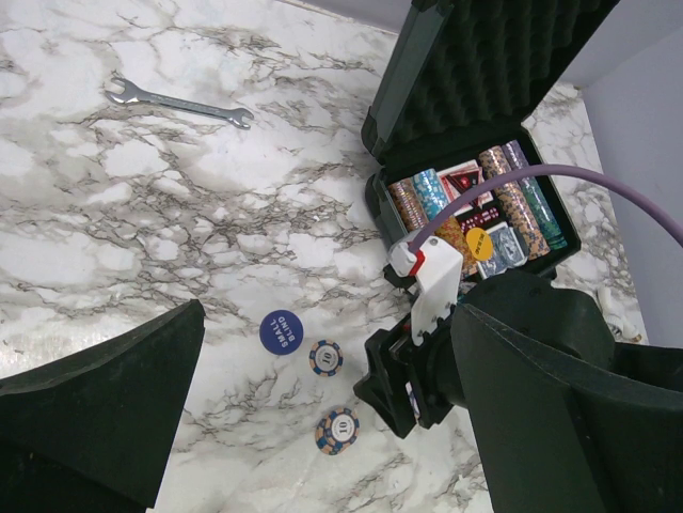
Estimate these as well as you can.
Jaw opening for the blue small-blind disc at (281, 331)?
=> The estimated width of the blue small-blind disc at (281, 331) is 4.7 centimetres.
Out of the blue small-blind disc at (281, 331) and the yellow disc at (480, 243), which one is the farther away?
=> Comparing the blue small-blind disc at (281, 331) with the yellow disc at (480, 243), the object at greater depth is the yellow disc.
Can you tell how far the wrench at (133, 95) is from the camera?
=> The distance between the lens and the wrench at (133, 95) is 43.5 centimetres.
